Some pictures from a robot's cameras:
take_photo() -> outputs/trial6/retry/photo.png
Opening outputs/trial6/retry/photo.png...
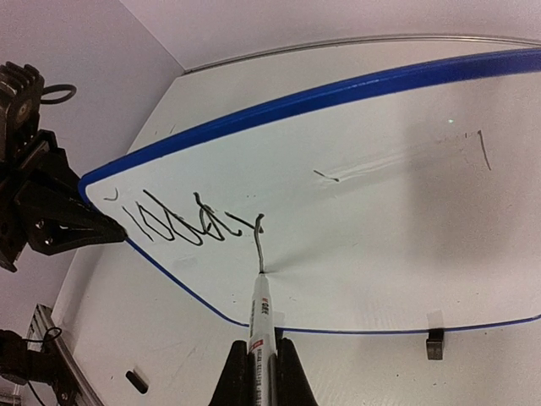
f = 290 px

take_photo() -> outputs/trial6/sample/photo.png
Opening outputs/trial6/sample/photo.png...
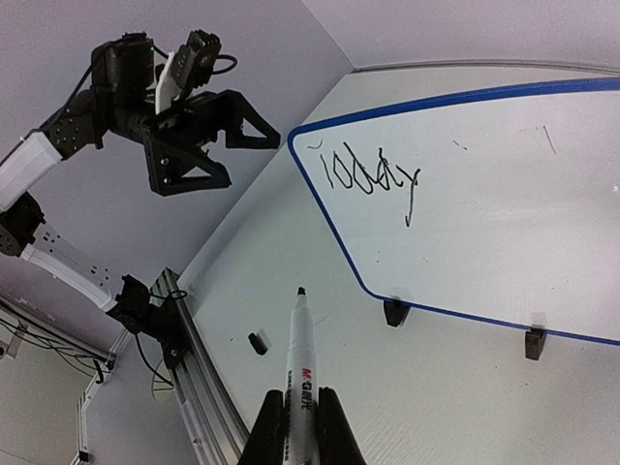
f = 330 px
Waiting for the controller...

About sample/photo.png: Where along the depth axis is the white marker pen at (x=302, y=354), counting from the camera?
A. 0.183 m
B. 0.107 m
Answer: B
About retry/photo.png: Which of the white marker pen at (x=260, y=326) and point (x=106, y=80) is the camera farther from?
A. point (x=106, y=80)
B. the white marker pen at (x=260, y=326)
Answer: A
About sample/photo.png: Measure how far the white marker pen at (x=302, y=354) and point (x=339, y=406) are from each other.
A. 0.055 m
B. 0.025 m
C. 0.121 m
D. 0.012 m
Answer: B
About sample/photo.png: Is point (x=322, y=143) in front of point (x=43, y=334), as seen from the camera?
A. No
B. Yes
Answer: B
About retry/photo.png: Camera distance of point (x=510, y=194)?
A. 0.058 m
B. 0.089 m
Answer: B
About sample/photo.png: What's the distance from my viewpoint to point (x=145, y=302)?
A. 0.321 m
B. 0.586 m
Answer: B
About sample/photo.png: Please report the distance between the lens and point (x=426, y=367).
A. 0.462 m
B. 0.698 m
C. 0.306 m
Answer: C
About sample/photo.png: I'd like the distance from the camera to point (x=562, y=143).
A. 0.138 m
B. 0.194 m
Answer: A
